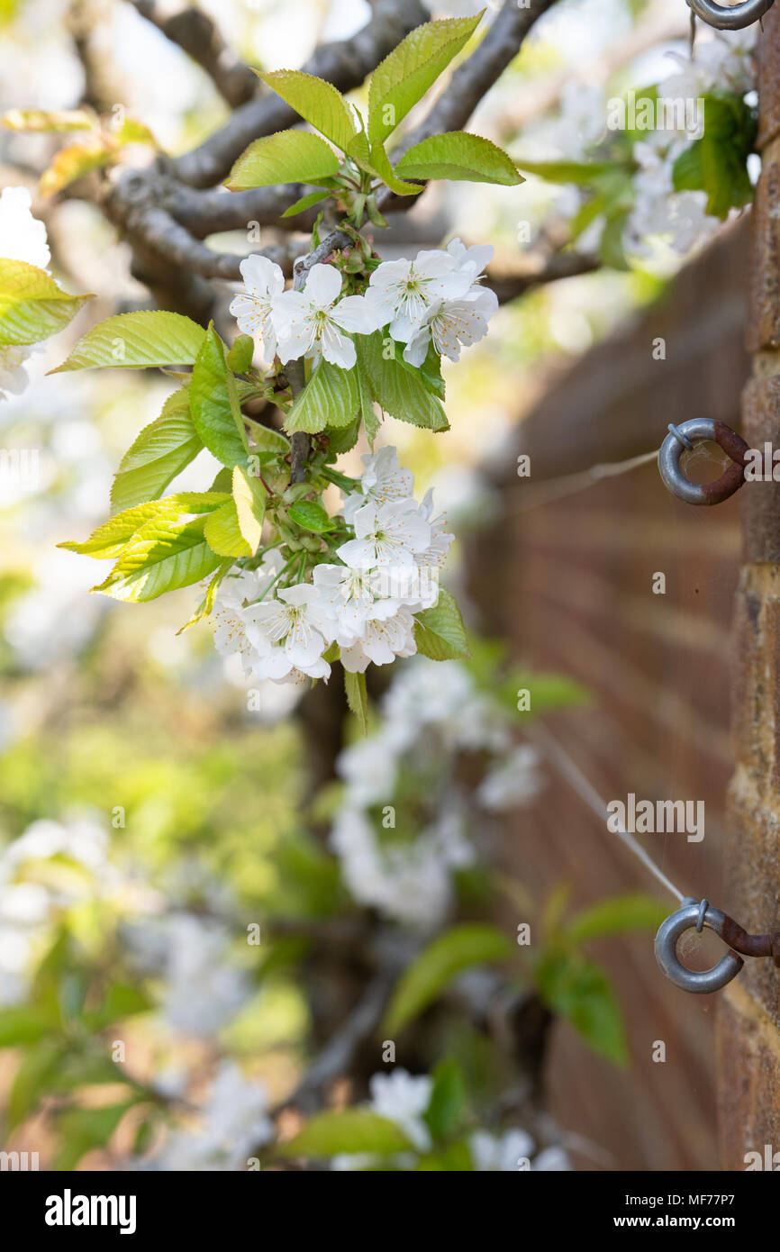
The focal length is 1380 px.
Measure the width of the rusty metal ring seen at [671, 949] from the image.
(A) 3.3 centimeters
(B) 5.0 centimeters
A
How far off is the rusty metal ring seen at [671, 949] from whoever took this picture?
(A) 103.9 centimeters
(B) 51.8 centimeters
B
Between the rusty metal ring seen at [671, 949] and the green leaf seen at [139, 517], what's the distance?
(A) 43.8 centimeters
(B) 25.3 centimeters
B
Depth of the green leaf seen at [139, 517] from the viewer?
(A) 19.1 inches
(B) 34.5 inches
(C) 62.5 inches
A
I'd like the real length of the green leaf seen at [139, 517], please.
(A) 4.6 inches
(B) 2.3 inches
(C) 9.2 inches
B
